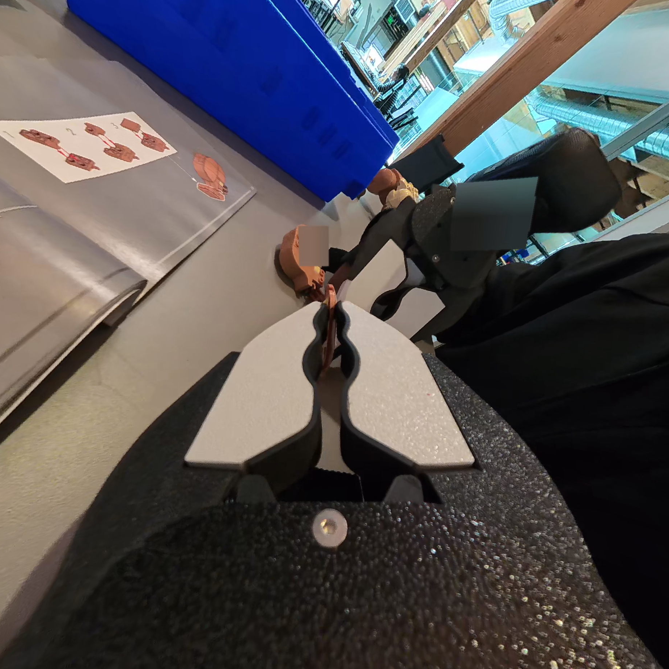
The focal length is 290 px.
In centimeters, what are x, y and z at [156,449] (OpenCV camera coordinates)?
(-4.0, 2.6, 6.5)

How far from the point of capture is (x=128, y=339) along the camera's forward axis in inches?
5.15

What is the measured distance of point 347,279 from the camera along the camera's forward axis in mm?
193

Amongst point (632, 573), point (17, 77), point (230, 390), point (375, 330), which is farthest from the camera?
point (632, 573)

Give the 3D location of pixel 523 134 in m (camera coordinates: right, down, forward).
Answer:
(2.763, -2.942, 4.246)

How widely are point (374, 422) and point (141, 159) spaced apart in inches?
8.65

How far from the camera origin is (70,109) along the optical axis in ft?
0.54

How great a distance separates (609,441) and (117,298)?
32.3cm

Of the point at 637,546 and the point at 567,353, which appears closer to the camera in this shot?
the point at 637,546

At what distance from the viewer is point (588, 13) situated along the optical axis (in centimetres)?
116.9

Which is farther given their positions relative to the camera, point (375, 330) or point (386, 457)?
point (375, 330)

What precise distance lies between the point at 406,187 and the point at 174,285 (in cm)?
32.1

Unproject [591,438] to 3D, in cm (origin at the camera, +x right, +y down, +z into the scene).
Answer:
(20.2, 8.2, 23.2)

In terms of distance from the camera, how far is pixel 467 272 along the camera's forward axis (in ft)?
0.68

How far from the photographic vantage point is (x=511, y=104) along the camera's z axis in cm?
138.8

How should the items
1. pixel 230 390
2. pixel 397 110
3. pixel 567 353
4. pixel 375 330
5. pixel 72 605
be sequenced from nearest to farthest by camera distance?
pixel 72 605, pixel 230 390, pixel 375 330, pixel 567 353, pixel 397 110

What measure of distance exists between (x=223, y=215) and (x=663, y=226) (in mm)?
2603

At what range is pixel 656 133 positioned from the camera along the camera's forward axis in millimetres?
2909

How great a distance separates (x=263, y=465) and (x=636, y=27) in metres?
5.40

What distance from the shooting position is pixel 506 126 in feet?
14.03

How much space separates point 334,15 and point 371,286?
6.28 metres

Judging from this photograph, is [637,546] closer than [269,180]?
Yes

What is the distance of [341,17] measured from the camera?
438.3 centimetres
